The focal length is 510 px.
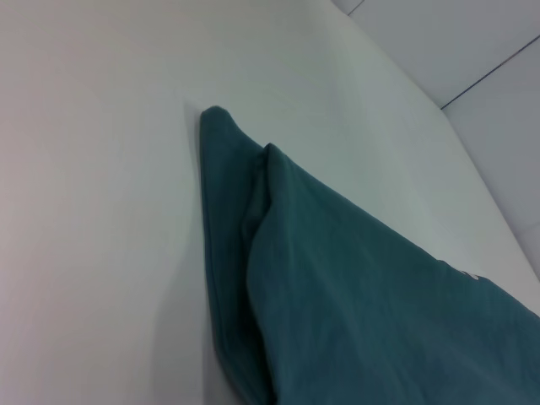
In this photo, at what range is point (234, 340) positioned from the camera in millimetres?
254

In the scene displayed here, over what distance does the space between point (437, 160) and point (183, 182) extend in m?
0.69

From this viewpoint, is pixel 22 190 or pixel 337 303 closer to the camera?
pixel 22 190

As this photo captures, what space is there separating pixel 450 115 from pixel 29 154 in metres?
1.19

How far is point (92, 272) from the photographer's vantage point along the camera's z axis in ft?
0.71

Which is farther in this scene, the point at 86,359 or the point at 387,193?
the point at 387,193

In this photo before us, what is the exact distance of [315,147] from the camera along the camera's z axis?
493 millimetres

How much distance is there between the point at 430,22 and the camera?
3.561 ft

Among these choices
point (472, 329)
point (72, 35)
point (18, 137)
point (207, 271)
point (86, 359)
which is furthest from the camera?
point (472, 329)

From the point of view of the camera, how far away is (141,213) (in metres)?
0.26

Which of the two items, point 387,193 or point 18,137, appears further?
point 387,193

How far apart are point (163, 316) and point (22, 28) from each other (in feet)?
0.56

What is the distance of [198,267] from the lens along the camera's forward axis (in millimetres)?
269

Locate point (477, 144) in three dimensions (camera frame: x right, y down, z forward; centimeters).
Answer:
(48.5, -14.0, 117.8)

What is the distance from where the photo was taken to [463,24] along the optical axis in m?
1.10

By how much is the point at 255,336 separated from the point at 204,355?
38 millimetres

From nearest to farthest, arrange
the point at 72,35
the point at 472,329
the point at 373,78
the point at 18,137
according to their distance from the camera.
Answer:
the point at 18,137 < the point at 72,35 < the point at 472,329 < the point at 373,78

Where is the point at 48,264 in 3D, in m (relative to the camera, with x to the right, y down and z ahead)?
(-0.085, 0.023, 0.204)

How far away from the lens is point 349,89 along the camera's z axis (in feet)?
2.38

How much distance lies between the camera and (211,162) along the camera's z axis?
1.096ft

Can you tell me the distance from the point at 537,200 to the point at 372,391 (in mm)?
881

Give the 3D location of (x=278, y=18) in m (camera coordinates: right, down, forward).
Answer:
(0.018, -0.241, 0.664)

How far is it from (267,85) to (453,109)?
89.7cm
